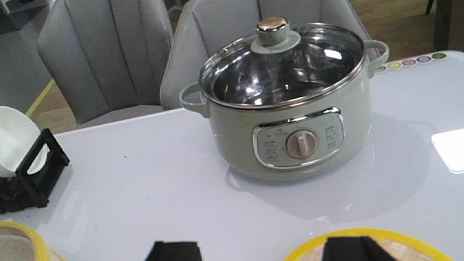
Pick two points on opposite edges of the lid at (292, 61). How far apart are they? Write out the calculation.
Actual span ≈ 23.5 cm
Endpoints: (203, 66), (362, 58)
Span in pixels = √((362 − 203)² + (66 − 58)²) = 159 px
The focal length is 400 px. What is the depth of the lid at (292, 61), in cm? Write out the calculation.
Depth = focal length × actual span ÷ span in pixels = 400 × 23.5 ÷ 159 = 59.1 cm
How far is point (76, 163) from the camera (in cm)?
75.2
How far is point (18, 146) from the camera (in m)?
0.698
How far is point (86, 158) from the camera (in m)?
0.757
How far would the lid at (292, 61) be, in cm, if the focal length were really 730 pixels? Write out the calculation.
Depth = focal length × actual span ÷ span in pixels = 730 × 23.5 ÷ 159 = 107.9 cm
